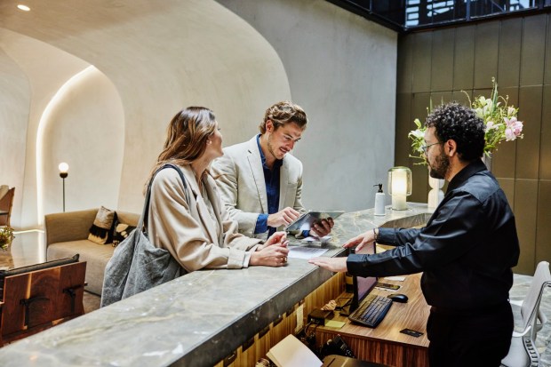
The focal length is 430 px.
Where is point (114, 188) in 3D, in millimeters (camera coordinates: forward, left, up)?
(8023, 3025, -100)

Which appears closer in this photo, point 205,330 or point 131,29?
point 205,330

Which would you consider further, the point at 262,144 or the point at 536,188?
the point at 536,188

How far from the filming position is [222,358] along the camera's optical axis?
3.41 feet

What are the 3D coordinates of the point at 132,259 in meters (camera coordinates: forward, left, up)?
(1.65, 0.55, -0.30)

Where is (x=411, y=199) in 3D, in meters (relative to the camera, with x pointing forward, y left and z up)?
(6.50, -2.06, -0.24)

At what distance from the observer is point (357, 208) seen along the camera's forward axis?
232 inches

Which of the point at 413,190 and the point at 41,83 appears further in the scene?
the point at 41,83

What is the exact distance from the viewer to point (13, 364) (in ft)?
2.65

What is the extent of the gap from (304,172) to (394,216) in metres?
1.53

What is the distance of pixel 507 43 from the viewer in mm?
5781

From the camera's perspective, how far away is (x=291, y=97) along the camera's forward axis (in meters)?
4.53

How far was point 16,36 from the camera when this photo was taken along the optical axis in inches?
265

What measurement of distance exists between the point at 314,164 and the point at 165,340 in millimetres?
4120

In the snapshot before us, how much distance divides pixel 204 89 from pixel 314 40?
1481 millimetres

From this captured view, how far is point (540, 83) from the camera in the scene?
5.64m

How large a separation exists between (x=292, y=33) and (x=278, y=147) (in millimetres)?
2459

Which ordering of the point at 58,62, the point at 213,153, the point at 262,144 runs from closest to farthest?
the point at 213,153
the point at 262,144
the point at 58,62

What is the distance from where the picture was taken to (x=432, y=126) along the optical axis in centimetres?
179

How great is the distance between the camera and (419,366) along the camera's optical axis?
1.77 meters

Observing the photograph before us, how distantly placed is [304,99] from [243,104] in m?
0.73

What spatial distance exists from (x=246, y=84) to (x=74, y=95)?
584 centimetres

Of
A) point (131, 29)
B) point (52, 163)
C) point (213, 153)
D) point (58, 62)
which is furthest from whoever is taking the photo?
point (52, 163)
